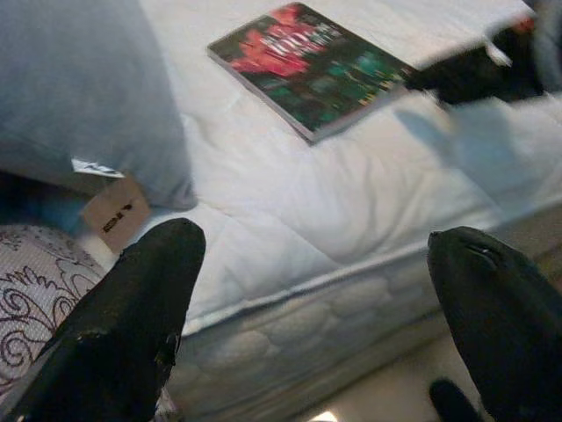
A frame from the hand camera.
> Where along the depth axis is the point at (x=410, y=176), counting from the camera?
Approximately 350 mm.
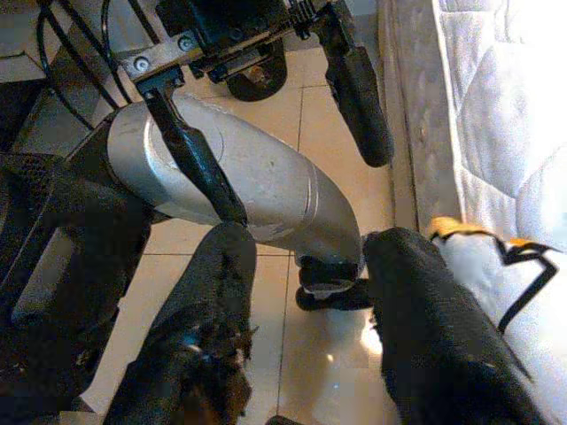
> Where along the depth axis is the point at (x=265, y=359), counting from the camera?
Approximately 748 mm.
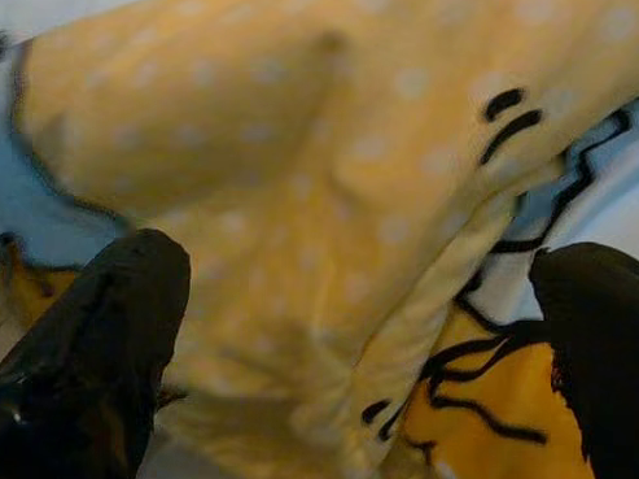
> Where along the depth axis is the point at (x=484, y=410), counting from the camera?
Approximately 235 mm.
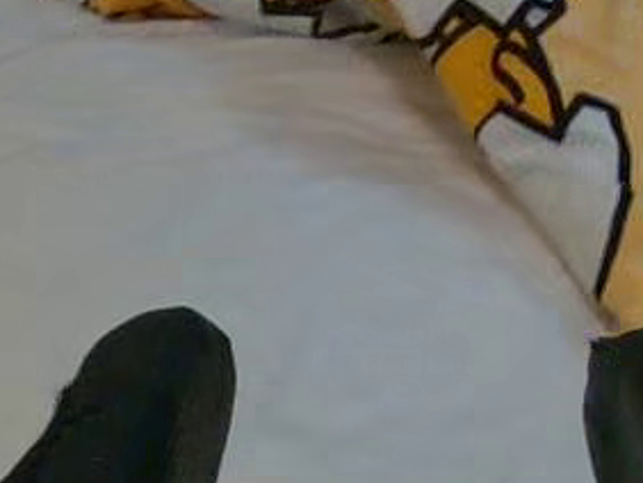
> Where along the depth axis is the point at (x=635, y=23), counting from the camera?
Approximately 425 mm.
